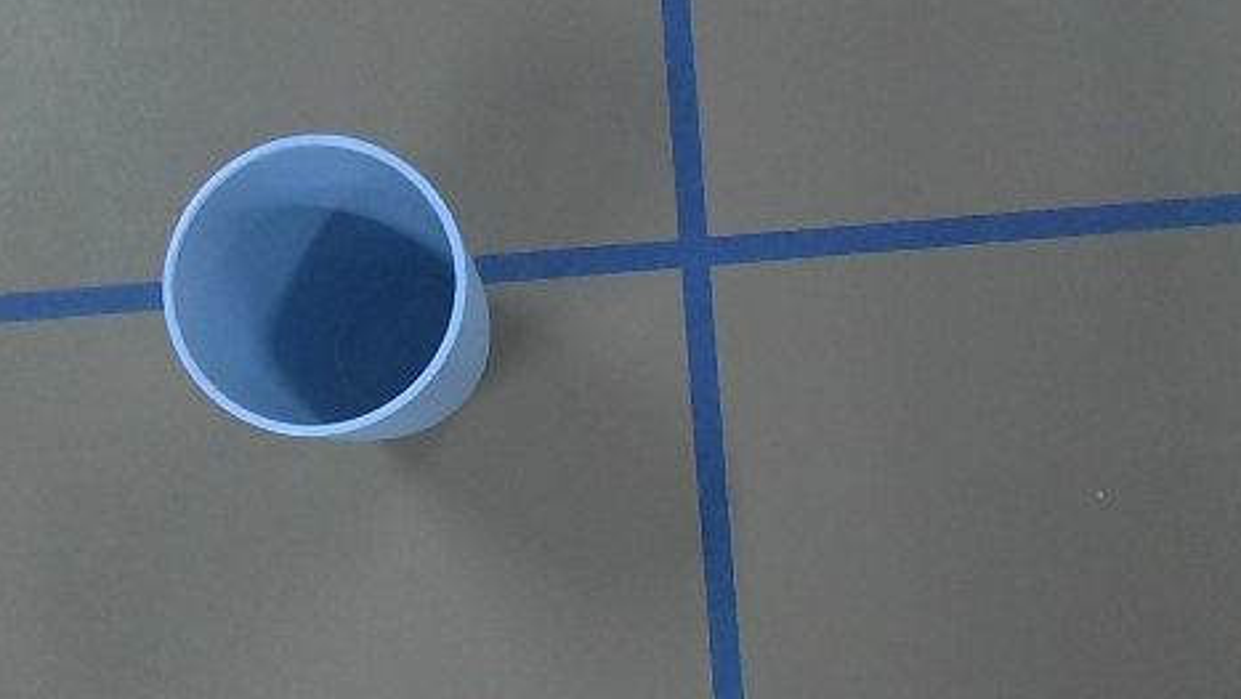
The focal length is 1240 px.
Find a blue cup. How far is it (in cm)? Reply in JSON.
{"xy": [322, 299], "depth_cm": 40.7}
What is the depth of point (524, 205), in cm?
42.8
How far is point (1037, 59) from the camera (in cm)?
42.9
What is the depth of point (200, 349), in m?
0.331
